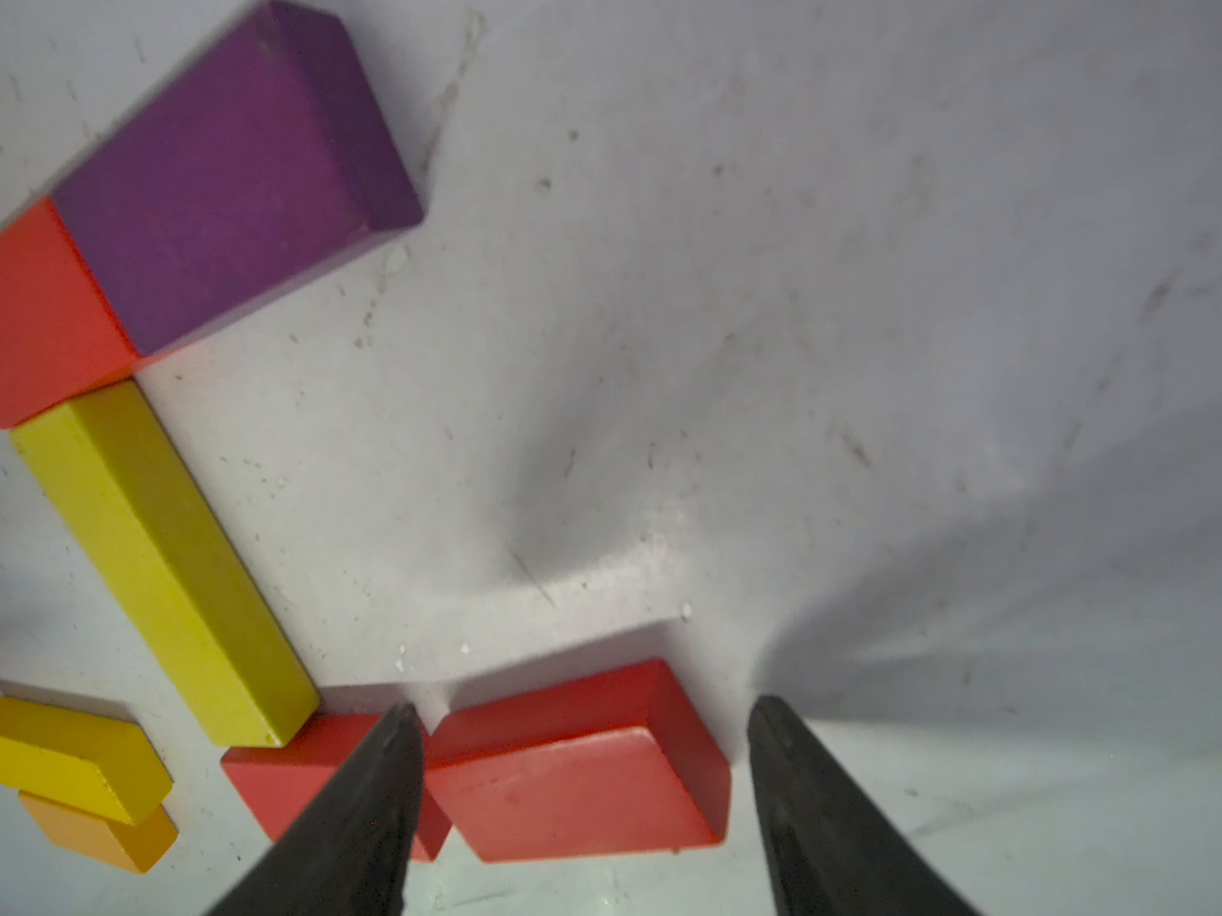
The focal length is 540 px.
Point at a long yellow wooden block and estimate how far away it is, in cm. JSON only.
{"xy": [103, 460], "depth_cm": 11.5}
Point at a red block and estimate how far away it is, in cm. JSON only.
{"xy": [587, 766], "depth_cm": 10.2}
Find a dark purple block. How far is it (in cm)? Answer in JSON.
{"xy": [248, 181], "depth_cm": 7.8}
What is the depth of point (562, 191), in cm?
7.9
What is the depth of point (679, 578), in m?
0.097
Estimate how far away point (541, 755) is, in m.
0.105
